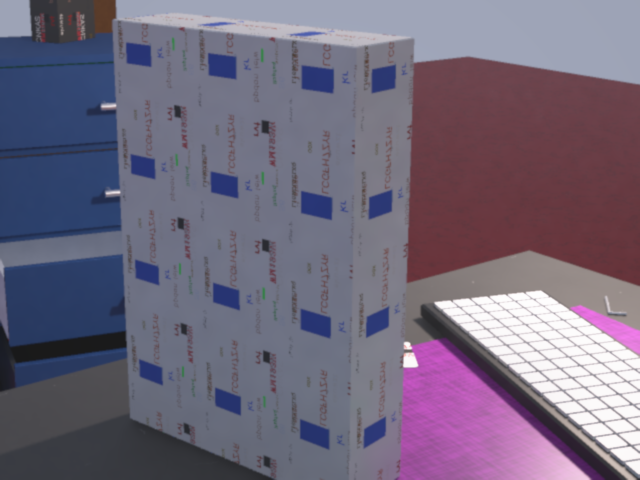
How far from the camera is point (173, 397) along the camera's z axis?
32.25 inches

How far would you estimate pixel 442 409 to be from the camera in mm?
878

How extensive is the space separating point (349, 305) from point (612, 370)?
0.317 meters

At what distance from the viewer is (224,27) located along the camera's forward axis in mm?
729

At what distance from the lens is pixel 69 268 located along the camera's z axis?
5.822 feet

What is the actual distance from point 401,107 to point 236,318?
183mm

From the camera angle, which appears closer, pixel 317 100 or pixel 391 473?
pixel 317 100

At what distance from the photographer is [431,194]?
3.853 meters

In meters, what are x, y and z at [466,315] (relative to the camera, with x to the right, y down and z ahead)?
(0.133, 0.068, 1.027)

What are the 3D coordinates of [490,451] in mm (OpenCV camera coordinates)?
(122, 151, 813)

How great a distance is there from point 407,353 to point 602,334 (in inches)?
6.72

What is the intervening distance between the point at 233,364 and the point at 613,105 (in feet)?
16.370

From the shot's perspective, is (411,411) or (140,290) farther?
(411,411)

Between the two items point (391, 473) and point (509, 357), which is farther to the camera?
point (509, 357)

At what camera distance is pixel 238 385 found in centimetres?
77.2

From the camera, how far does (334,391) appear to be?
2.352 ft

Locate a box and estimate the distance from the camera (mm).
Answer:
(266, 239), 724 mm

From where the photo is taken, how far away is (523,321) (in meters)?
1.014
